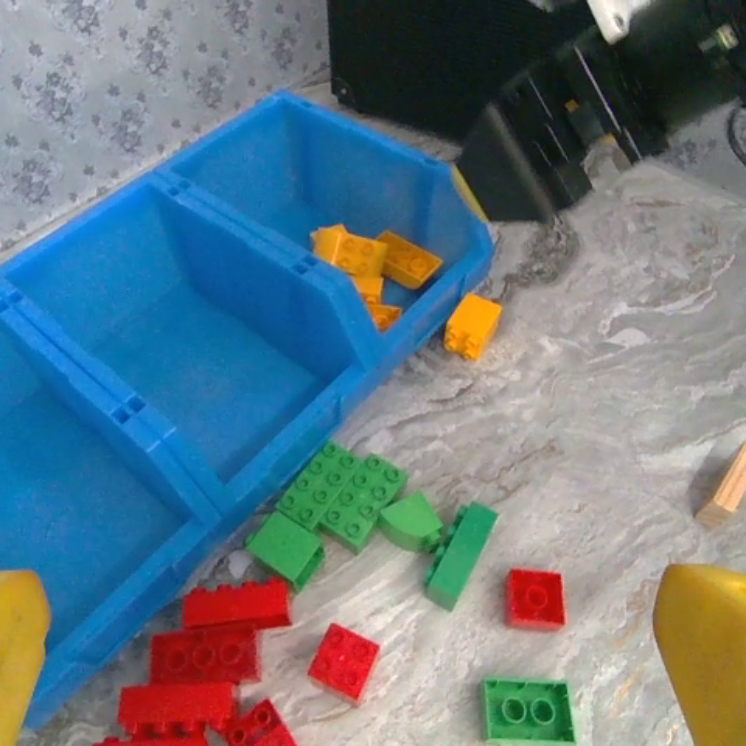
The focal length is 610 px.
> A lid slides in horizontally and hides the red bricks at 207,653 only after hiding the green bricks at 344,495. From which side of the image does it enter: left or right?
right
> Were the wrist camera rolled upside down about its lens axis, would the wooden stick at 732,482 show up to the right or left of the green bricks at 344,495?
left
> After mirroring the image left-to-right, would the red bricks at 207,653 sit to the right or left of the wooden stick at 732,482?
right
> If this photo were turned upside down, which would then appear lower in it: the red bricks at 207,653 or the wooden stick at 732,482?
the wooden stick
